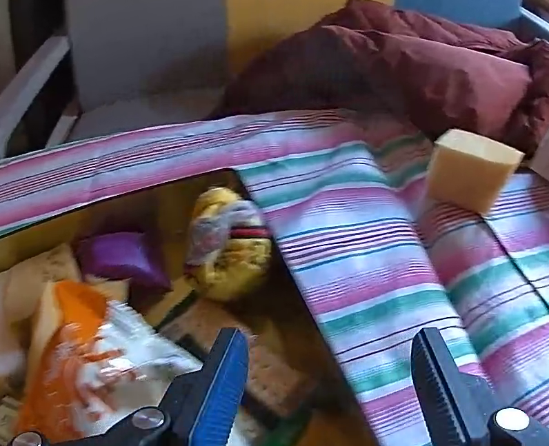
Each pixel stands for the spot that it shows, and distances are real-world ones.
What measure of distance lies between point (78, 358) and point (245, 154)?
0.935 ft

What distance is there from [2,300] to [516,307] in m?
0.39

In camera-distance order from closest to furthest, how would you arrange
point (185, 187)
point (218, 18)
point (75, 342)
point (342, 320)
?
point (75, 342) < point (342, 320) < point (185, 187) < point (218, 18)

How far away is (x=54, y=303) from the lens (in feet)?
0.64

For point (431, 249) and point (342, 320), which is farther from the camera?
point (431, 249)

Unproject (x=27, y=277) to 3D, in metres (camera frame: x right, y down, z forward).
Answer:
(-0.187, 0.040, 0.279)

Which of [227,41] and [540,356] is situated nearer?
[540,356]

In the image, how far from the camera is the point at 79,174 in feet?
1.37

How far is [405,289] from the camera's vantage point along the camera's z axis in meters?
0.29

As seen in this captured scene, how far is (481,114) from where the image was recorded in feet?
1.21

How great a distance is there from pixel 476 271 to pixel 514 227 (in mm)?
71

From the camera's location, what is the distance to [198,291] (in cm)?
25.3

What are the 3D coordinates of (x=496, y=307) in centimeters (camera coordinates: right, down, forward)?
(15.8, 6.1, 27.3)

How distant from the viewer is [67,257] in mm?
297

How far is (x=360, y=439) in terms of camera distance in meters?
0.19

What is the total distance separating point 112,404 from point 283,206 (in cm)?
23.3

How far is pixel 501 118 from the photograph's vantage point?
0.39 m

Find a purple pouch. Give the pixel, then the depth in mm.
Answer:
[121, 260], 287 mm

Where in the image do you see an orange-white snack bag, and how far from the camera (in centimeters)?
[90,364], 16.2 centimeters
